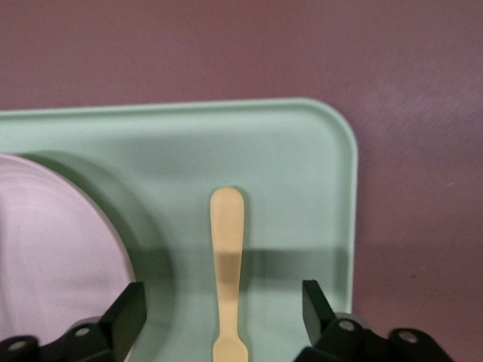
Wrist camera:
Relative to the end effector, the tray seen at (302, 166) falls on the right.
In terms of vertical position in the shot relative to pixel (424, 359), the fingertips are further up.
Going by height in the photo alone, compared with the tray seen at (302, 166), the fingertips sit lower.
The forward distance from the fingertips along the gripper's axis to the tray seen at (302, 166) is 2.6 centimetres.
